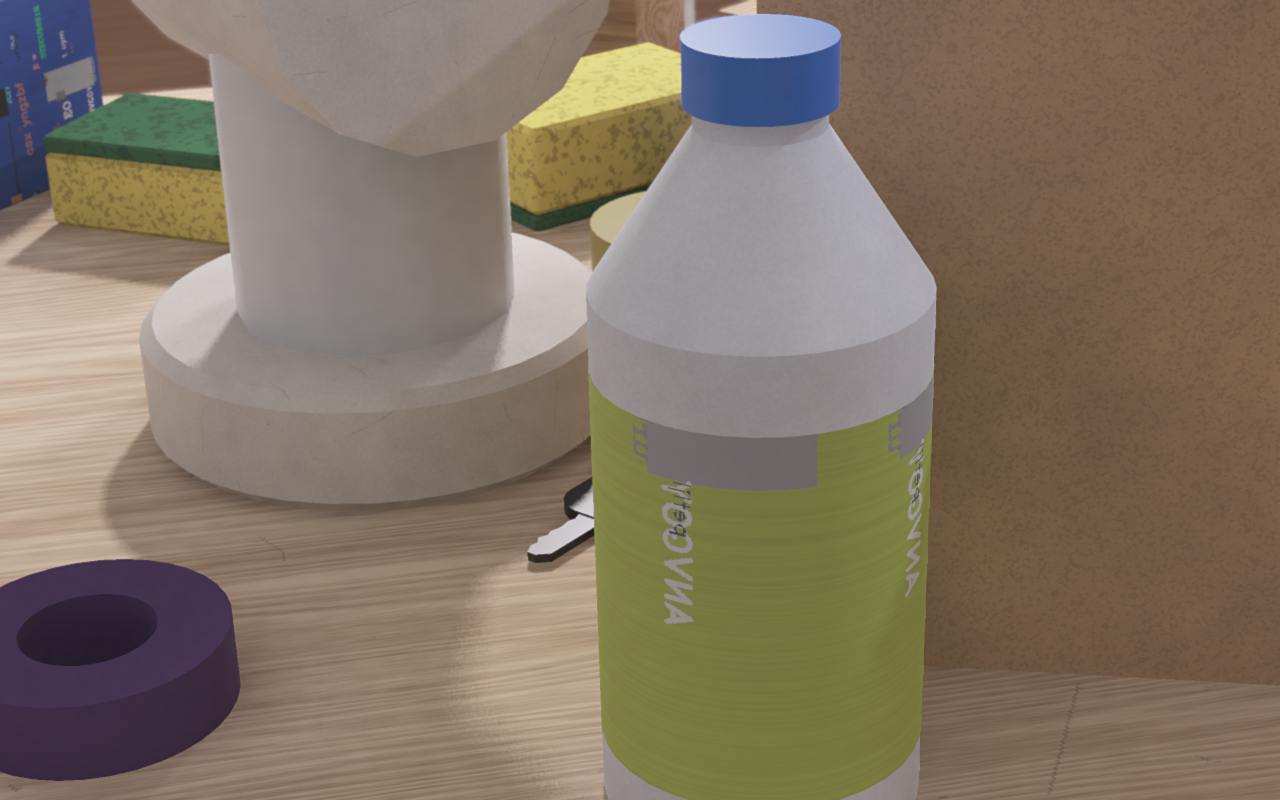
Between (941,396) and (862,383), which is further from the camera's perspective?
(941,396)

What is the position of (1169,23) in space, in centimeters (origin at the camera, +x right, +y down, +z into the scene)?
(10.8, -7.6, 44.5)

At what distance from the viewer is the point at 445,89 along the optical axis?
0.56 m

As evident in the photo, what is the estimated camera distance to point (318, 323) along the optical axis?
601 millimetres

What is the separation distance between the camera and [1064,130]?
457 millimetres

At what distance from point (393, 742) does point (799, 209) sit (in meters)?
0.17

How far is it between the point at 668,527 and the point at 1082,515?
0.394 feet

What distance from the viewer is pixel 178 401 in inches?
23.66

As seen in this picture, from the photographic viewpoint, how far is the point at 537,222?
783 millimetres

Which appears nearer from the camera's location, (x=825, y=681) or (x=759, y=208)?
(x=759, y=208)

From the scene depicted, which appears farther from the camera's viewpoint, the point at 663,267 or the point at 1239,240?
the point at 1239,240

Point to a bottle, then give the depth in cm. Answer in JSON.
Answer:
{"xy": [761, 447], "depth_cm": 40.7}

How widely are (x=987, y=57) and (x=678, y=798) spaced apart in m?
0.17

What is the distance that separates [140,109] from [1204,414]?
0.47m

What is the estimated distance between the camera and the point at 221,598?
516 millimetres

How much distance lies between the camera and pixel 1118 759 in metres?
0.48

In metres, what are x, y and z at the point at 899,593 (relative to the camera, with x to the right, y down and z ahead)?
(0.052, 0.038, 0.434)

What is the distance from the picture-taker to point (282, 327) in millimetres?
606
